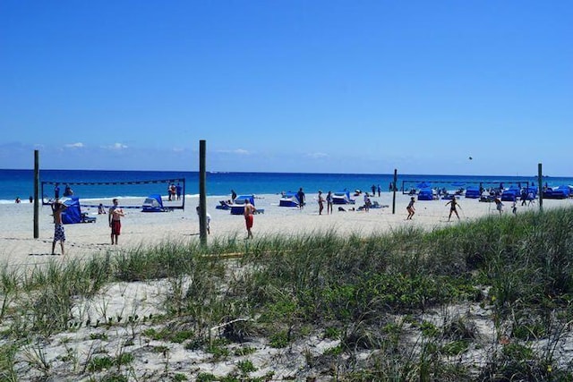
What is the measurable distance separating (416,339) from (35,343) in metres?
3.29

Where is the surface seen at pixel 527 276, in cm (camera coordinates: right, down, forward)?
(273, 97, 579)

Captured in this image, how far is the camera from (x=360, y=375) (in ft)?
12.1

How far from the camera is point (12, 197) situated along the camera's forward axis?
158ft

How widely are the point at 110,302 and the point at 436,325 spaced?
3.43 m

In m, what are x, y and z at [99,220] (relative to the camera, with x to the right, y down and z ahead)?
(-8.36, 1.32, 22.92)

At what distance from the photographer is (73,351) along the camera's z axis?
4.20m

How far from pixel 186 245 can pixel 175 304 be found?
2735 mm

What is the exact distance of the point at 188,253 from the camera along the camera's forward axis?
7.14m

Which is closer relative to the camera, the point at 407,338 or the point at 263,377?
the point at 263,377

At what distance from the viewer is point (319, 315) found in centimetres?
507

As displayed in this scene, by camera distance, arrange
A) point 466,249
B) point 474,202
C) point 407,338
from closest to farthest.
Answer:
point 407,338 < point 466,249 < point 474,202

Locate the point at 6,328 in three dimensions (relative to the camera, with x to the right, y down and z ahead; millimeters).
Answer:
(-2530, 1247, 4629)

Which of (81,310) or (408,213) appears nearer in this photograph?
(81,310)

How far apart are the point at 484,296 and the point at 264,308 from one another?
247 cm

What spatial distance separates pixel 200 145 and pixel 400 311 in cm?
587

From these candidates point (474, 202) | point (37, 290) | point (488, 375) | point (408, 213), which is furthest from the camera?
point (474, 202)

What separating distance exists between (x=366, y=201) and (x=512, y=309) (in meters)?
26.6

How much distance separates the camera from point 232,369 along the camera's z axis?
156 inches

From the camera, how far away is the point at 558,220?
916 centimetres

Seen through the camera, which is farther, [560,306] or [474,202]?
[474,202]

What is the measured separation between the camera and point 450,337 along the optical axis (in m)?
4.53

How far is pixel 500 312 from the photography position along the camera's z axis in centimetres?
507
